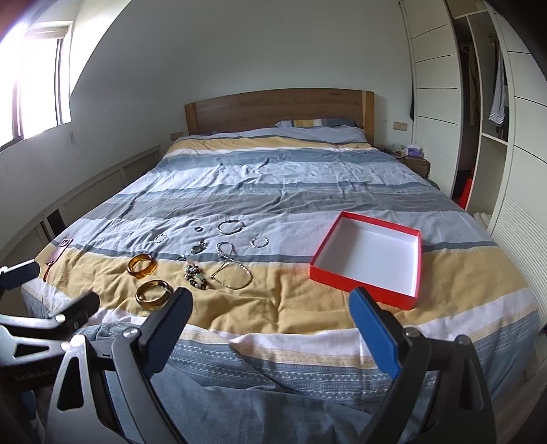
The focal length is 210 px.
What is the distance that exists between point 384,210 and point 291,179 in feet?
1.334

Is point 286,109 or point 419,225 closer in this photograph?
point 419,225

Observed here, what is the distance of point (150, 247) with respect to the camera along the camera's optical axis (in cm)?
50.2

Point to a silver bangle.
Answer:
(231, 226)

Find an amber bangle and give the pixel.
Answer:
[142,265]

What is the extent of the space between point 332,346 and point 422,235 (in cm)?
38.8

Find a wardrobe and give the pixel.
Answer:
(479,120)

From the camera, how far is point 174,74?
5.248 feet

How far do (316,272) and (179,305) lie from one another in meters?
0.301

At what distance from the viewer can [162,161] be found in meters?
1.412

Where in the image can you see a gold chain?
(232,275)

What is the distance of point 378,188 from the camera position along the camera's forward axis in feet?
2.407

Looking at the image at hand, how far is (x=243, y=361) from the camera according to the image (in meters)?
0.223

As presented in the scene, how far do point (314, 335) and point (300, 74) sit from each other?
2.077 meters

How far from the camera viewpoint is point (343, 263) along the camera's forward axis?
16.10 inches

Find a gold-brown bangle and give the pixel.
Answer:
(154, 294)

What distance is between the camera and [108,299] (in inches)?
13.59

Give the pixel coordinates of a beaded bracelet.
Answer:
[196,277]

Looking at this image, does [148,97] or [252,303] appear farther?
[148,97]

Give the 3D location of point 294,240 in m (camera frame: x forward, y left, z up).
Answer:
(0.490, -0.056, -0.023)

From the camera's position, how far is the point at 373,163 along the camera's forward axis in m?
1.029

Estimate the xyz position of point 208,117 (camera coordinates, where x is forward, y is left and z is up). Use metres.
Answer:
(1.829, 0.618, 1.132)

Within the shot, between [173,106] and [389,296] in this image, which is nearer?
[389,296]
